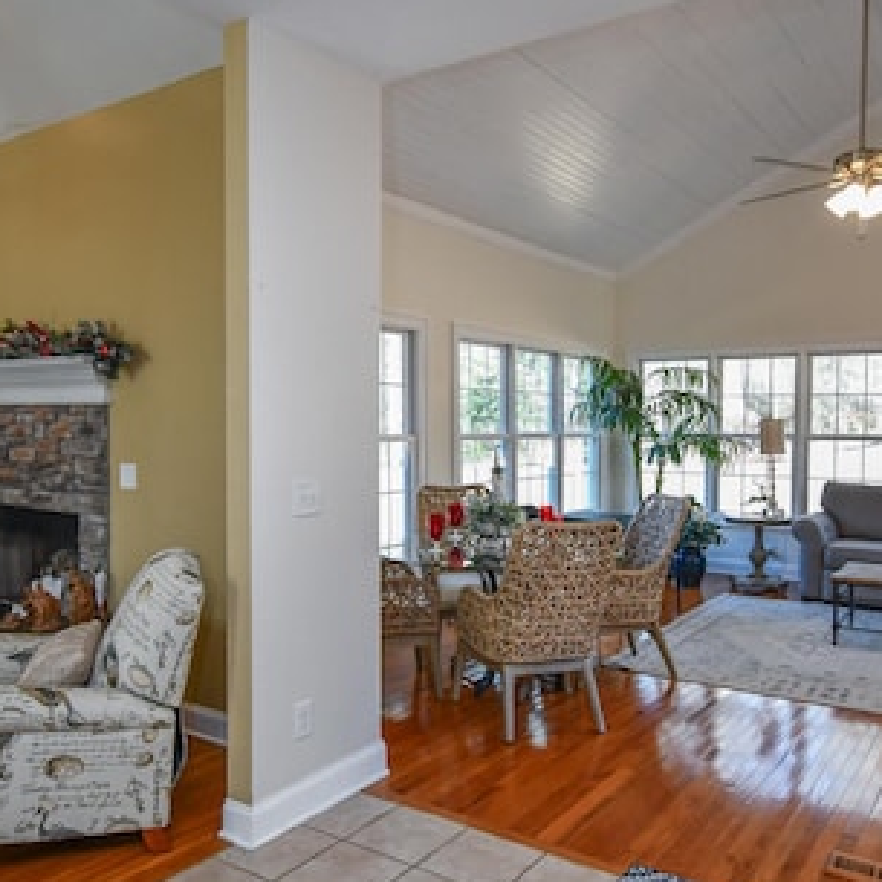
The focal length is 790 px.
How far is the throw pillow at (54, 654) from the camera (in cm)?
289.5
